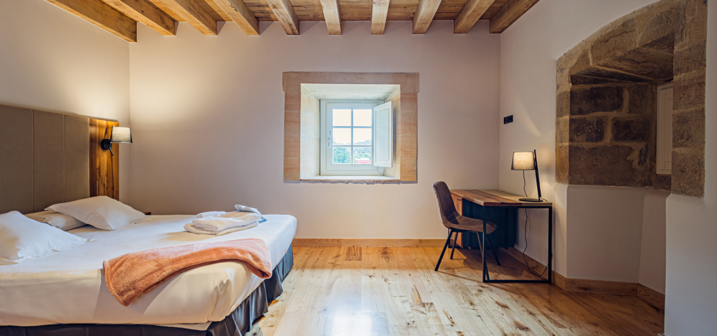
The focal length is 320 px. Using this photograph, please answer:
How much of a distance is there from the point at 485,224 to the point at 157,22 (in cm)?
410

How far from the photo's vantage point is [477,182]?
13.3ft

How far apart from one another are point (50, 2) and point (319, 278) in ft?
11.7

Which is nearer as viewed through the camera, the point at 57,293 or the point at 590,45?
the point at 57,293

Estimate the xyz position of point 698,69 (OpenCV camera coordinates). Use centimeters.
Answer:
(175, -50, 164)

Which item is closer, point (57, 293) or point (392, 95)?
point (57, 293)

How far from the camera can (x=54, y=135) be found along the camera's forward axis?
295 centimetres

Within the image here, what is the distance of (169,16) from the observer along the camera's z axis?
12.5ft

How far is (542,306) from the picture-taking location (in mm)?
2395

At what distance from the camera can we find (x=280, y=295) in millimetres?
2580

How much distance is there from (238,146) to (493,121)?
321 cm

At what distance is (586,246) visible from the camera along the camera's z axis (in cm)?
266

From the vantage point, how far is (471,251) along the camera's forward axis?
3.82m

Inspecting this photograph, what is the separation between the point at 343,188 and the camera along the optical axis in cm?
404

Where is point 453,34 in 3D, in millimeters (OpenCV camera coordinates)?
(1184, -1666, 3996)

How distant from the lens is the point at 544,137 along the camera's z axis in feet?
9.95

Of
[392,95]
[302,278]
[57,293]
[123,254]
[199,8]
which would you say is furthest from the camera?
[392,95]

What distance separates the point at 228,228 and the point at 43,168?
6.12 ft

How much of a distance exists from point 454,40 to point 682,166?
2.82m

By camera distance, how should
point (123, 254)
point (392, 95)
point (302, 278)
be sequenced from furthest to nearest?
1. point (392, 95)
2. point (302, 278)
3. point (123, 254)

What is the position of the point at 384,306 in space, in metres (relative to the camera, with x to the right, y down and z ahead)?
(0.19, 1.03, 2.38)

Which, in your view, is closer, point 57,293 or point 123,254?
point 57,293

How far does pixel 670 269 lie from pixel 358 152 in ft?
11.8
